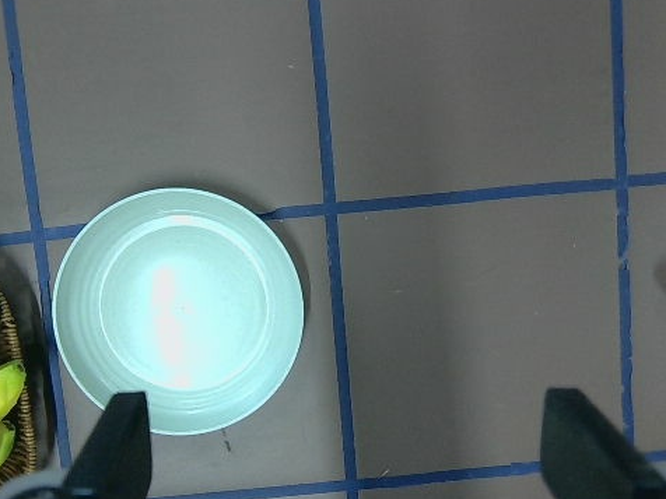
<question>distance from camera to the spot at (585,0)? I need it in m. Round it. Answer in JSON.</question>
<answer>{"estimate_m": 0.53}</answer>
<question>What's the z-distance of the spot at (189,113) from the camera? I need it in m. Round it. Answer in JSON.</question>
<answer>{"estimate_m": 0.52}</answer>
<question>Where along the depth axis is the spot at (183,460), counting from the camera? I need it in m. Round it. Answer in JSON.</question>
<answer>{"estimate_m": 0.55}</answer>
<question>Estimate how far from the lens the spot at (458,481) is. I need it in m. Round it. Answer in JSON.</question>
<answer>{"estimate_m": 0.57}</answer>
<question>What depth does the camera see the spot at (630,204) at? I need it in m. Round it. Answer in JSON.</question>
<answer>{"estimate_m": 0.55}</answer>
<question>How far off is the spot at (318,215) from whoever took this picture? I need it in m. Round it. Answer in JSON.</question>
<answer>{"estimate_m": 0.53}</answer>
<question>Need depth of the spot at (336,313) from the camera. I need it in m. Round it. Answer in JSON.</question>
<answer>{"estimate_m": 0.54}</answer>
